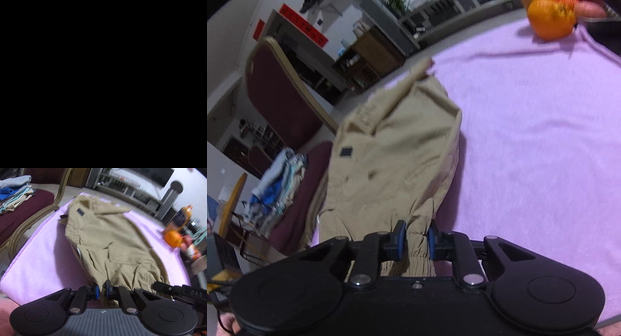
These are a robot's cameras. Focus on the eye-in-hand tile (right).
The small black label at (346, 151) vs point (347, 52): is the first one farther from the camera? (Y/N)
N.
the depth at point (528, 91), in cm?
22.4 cm, roughly.
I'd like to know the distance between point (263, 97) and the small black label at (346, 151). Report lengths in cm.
Roughly 56.7 cm.
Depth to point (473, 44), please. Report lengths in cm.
40.4 cm or so.
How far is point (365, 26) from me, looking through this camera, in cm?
Approximately 176.6 cm.
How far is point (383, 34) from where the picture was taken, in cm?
Around 187.4 cm.
